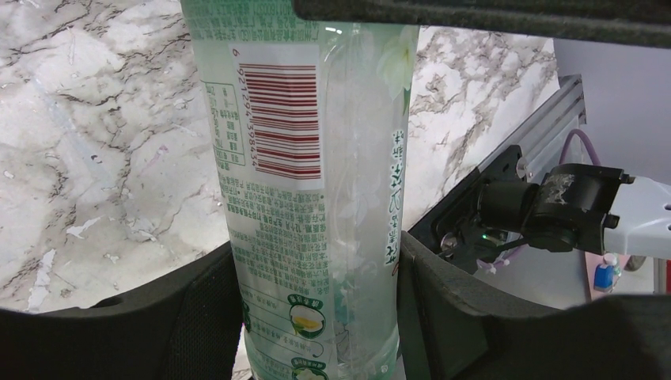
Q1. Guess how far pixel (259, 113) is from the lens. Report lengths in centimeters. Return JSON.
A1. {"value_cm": 7.8}

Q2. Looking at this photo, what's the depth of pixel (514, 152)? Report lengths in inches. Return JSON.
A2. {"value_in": 18.7}

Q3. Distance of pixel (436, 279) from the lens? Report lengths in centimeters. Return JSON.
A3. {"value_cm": 9.1}

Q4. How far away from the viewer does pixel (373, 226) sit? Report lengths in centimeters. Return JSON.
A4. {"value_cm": 9.7}

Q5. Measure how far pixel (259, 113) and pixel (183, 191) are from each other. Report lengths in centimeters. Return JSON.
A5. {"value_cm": 18.5}

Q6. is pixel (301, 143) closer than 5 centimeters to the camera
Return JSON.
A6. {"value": false}

